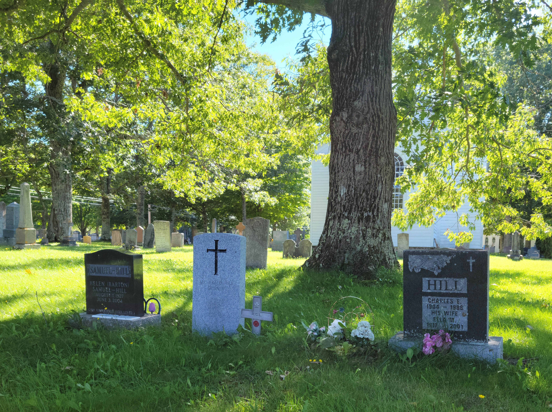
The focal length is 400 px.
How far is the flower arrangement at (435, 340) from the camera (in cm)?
364.5
